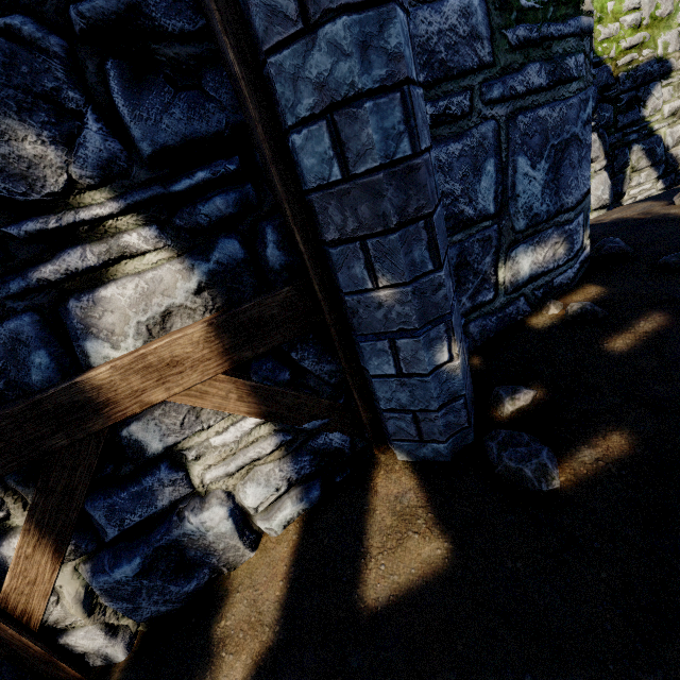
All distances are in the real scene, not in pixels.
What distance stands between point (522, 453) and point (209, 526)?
177 centimetres

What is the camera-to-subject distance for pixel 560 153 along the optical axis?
2406 mm

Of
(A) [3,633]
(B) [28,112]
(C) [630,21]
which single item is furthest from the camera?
(C) [630,21]

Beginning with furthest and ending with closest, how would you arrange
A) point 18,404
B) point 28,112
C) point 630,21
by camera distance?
point 630,21, point 18,404, point 28,112

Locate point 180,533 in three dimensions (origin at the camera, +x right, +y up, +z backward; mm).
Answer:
(-914, -1108, -1942)

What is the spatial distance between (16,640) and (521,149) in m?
4.04

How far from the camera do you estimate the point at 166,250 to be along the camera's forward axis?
161cm

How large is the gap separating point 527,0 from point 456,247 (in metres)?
1.41

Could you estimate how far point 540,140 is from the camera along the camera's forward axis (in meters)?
2.31

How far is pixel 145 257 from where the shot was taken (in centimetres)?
162

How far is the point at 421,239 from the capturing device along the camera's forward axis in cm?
151

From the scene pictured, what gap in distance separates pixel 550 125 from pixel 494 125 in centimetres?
50

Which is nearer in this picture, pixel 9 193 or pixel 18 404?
pixel 9 193

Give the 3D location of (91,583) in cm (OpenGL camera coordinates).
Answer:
(-132, -130, -181)

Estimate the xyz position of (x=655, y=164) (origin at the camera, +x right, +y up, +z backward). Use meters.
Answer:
(5.39, 3.01, -5.82)

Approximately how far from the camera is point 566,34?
2.13m

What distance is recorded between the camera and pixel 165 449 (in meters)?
1.82

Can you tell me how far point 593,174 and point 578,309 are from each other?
428 centimetres

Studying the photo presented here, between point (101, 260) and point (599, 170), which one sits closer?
point (101, 260)

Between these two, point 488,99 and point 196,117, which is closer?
point 196,117

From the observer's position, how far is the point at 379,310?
1.67 m

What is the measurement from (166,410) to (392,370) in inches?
47.7

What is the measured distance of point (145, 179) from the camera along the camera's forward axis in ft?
4.88
